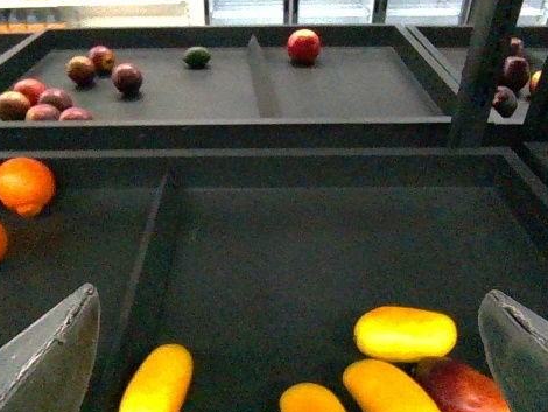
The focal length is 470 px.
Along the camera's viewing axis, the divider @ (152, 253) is 658 mm out.
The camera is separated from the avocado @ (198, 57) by 1379 mm.
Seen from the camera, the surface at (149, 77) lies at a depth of 1323 mm.
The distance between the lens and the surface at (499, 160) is 853 mm.
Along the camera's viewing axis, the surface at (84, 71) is 1269 mm out.
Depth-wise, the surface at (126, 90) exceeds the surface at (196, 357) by 647 mm.
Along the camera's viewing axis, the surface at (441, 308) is 636 mm out.
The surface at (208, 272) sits 691 mm from the camera.
